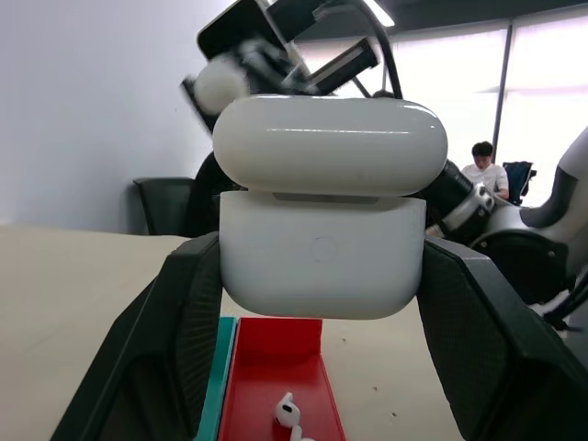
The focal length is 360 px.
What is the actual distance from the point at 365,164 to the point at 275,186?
0.021 metres

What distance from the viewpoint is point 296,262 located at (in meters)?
0.085

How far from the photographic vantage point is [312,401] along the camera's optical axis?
319 mm

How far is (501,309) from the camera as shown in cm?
6.1

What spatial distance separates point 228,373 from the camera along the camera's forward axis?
0.303 meters

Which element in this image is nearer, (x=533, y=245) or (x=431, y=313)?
(x=431, y=313)

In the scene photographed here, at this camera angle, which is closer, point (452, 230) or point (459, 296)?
point (459, 296)

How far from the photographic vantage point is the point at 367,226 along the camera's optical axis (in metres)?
0.085

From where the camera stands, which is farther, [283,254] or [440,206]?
[440,206]

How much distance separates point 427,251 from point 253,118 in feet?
0.171

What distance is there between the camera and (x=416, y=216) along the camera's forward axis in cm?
8.6

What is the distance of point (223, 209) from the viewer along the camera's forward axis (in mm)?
90

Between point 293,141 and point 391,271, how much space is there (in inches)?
1.46

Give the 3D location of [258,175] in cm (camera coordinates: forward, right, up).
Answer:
(8.1, -0.8, 1.1)

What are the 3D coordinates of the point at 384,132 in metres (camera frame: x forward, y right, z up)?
(0.075, 0.019, 0.019)

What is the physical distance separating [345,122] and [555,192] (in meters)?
0.268

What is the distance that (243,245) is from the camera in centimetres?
8.7

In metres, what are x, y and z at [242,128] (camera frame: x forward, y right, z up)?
(0.078, -0.011, 0.021)

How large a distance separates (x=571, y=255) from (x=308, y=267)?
0.265 meters

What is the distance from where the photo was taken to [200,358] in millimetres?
72

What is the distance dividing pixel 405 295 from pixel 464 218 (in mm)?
246
